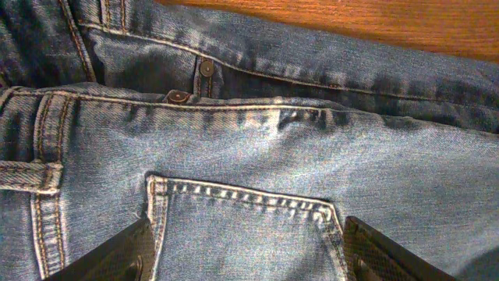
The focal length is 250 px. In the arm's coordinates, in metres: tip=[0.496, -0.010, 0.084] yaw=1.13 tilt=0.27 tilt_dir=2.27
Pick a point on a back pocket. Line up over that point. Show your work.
Back pocket: pixel (242, 222)
Going straight down, the gripper lands at: (236, 172)
Error right in the picture ~ 0.005 m
Error up in the picture ~ -0.039 m
Picture right, in the arm's axes = (cos(yaw), sin(yaw)) = (cos(1.13), sin(1.13)) = (0.427, 0.904)
Picture up, in the arm's axes = (-sin(yaw), cos(yaw)) = (-0.904, 0.427)
Move = error right * picture right + error up * picture up = 0.005 * (0.427, 0.904) + (-0.039) * (-0.904, 0.427) = (0.037, -0.012) m
New position = tip + move = (0.496, -0.010) + (0.037, -0.012) = (0.533, -0.022) m
Distance to move = sqrt(0.037**2 + (-0.012)**2) = 0.039 m
Lined up before moving (within 0.02 m)? 0.039 >= 0.02, so no
